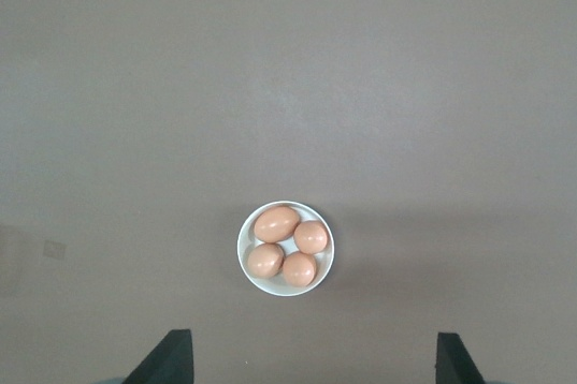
Does the hand's line of travel pass the orange-brown egg at (312,232) at a distance of 0.02 m or less? Answer yes or no.

no

Which way should I jog the tool to line it up with the bowl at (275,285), left or right? Answer in a sentence.

Horizontally, the bowl is offset from the gripper to the left.

